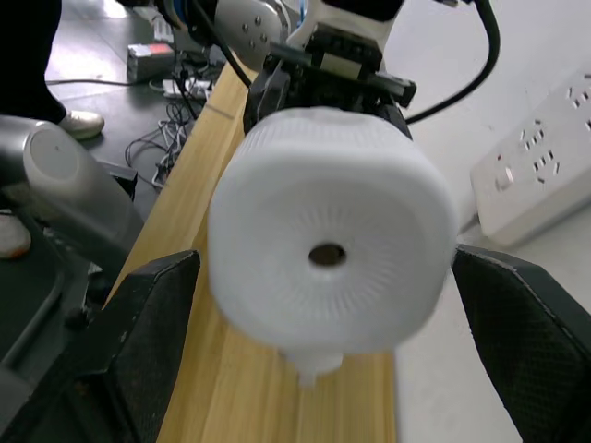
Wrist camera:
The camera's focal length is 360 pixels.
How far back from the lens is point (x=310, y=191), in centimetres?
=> 7.6 cm
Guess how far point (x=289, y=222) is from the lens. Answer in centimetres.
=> 8.0 cm
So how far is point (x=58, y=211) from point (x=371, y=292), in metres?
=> 0.426 m
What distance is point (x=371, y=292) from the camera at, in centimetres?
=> 8.8 cm
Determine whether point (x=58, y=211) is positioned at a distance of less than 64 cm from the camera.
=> Yes
